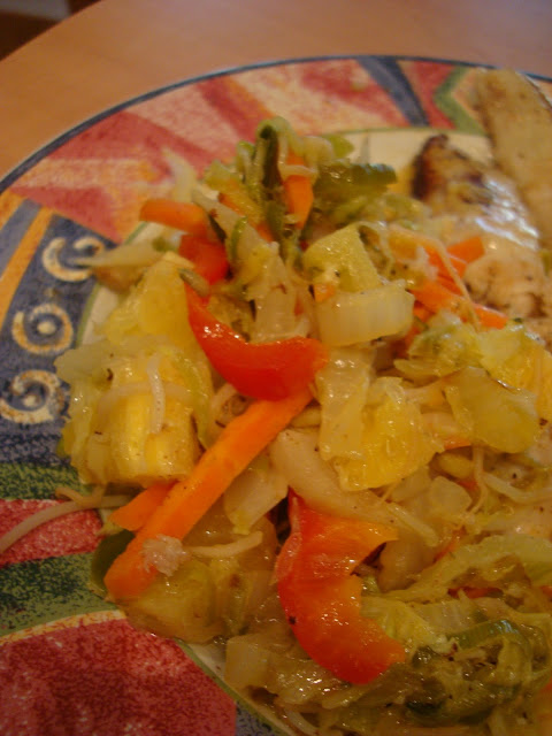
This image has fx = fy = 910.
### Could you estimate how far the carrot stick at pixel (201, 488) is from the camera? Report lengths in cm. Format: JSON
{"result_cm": 24.8}

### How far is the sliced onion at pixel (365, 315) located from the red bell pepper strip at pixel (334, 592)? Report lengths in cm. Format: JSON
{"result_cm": 7.7}

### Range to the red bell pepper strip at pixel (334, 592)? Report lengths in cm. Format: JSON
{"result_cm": 23.9}

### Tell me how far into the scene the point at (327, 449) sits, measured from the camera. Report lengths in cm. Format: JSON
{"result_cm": 25.0}

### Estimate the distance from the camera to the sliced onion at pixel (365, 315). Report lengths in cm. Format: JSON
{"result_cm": 25.7}

